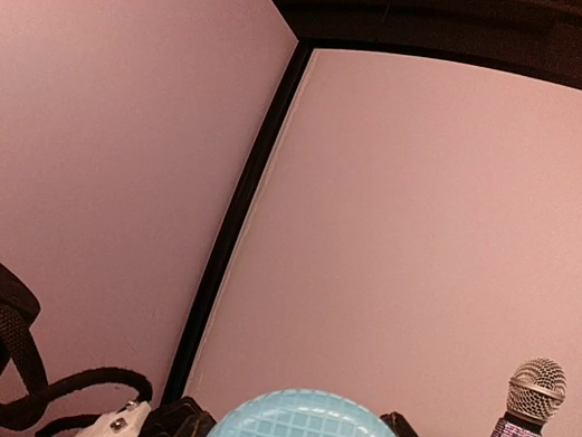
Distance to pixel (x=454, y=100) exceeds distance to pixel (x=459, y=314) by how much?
0.106 meters
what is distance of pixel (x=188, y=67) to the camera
0.588 meters
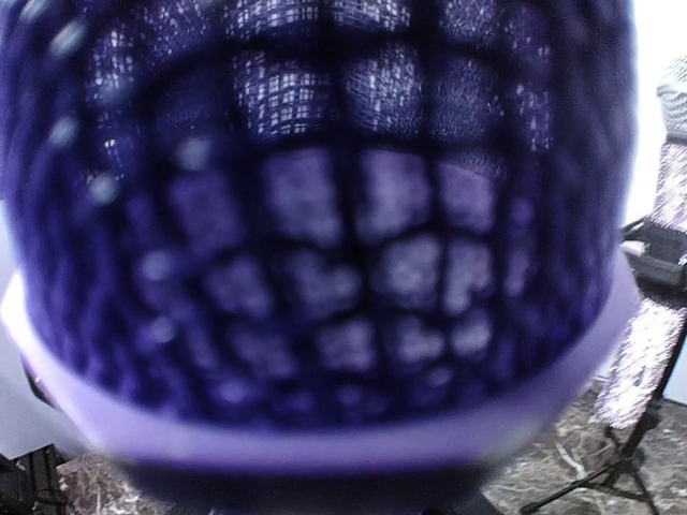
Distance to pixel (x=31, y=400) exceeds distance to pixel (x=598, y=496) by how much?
0.106 meters
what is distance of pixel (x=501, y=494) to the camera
0.327 meters
